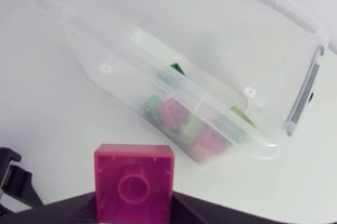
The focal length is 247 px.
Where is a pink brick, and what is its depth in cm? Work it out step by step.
Position in the image: (134, 175)
Opposite edges: (95, 184), (172, 184)
Apparent span = 172 - 95 = 77 px
True span: about 3.1 cm
Distance from the camera = focal length * true span / apparent span = 247 * 3.1 / 77 = 9.9 cm
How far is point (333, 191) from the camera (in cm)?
30.7
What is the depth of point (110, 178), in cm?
9.5
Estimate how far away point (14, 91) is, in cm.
37.1
